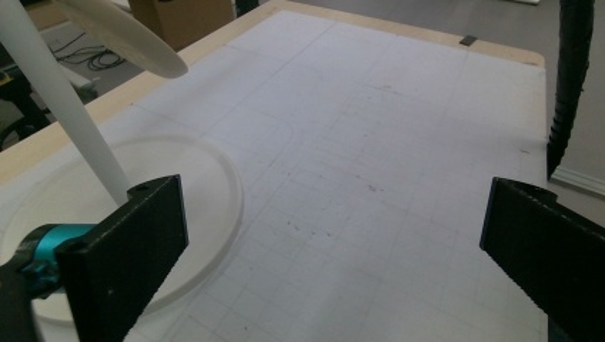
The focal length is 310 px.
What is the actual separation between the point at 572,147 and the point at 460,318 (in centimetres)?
145.2

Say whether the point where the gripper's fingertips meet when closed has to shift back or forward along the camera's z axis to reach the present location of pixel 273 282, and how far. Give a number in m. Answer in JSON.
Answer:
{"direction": "forward", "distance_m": 0.140}

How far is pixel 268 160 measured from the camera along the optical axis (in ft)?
1.147

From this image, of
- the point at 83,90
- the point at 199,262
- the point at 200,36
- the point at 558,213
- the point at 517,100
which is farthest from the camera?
the point at 200,36

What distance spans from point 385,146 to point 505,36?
229.8 cm

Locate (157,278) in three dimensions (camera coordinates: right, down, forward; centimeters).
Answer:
(-3.3, 2.5, 7.1)

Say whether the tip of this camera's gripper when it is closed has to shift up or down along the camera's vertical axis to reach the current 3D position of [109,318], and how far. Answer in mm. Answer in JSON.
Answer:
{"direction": "down", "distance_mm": 20}

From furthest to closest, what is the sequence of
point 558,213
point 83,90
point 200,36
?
point 200,36 > point 83,90 > point 558,213

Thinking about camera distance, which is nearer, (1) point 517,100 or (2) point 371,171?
(2) point 371,171

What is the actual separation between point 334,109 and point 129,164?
256 mm

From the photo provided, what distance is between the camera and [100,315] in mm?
55

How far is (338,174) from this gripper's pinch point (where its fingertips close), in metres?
0.225

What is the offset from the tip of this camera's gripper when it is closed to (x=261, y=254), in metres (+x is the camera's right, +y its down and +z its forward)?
(-0.045, 0.066, 0.158)

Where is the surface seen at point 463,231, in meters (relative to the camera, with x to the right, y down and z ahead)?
(0.150, 0.057, 0.289)

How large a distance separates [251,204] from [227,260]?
0.062 metres

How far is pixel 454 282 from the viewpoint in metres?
0.256

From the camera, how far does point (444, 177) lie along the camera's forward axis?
1.103 feet

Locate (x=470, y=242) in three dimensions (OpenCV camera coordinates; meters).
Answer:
(0.153, 0.066, 0.282)

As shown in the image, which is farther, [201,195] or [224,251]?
[201,195]

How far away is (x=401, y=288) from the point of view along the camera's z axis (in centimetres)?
25.2

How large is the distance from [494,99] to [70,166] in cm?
54.0

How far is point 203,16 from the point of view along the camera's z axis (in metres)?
1.751

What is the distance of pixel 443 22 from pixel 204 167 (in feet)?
7.982

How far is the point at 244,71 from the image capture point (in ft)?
1.573

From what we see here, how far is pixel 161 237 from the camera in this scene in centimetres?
7.2

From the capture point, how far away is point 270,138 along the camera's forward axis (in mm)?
374

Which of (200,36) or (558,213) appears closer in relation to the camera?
(558,213)
